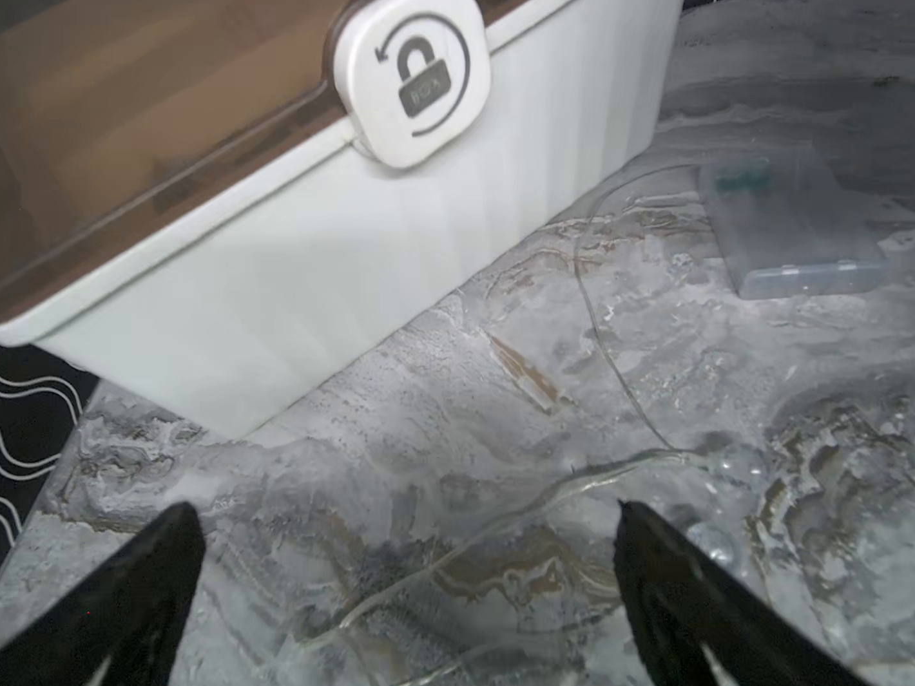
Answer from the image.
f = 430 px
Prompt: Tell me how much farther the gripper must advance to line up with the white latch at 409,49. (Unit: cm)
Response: 8.6

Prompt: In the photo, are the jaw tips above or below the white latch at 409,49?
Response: below

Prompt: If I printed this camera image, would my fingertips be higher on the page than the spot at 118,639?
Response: yes

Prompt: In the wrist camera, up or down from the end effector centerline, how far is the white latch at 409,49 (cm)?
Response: up by 8.9

